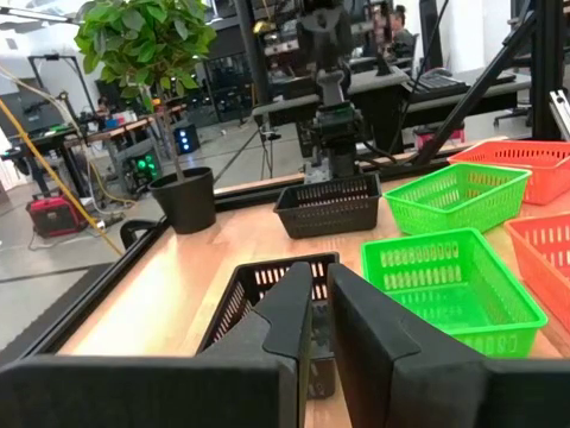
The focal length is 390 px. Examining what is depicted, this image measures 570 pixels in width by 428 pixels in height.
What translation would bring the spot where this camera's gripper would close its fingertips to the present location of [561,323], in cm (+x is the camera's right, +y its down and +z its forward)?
(21.9, 7.1, 20.6)

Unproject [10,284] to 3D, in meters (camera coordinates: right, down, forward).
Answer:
(-2.133, 0.548, 2.926)

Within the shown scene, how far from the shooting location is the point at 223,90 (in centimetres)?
453.5

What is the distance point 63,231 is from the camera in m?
3.763

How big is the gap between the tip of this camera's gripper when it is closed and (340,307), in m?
0.023

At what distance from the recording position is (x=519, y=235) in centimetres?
35.9

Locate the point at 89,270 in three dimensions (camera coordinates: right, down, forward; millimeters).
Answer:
(-1455, 420, 2830)

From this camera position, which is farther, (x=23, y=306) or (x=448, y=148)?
(x=23, y=306)

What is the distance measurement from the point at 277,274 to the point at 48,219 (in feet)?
13.283

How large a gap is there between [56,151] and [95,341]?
4.023 metres

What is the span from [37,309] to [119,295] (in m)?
2.355

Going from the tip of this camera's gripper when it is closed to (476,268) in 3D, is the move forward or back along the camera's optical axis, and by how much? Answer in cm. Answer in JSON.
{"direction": "forward", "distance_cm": 25.5}

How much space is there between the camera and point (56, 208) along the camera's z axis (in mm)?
3680

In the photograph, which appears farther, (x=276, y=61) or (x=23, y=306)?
(x=23, y=306)

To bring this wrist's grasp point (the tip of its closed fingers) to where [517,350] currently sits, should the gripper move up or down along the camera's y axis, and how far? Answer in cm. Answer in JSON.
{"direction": "down", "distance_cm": 7.2}

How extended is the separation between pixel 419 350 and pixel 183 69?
66.7cm

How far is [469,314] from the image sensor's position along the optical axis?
34.9cm

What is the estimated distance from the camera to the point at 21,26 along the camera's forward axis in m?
4.378

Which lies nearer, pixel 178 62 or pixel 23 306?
pixel 178 62

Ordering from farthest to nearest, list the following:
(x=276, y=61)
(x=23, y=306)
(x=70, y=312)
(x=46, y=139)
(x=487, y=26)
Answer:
1. (x=46, y=139)
2. (x=487, y=26)
3. (x=23, y=306)
4. (x=276, y=61)
5. (x=70, y=312)

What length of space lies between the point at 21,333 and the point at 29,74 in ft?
12.060

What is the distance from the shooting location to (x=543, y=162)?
57.6cm

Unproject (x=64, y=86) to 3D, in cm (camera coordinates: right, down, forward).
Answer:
(-260.7, -151.0, 450.0)

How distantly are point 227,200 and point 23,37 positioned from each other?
5.064 meters

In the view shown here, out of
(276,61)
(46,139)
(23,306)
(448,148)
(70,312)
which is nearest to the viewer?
(70,312)

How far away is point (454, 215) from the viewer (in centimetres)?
44.0

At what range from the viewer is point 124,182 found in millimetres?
4043
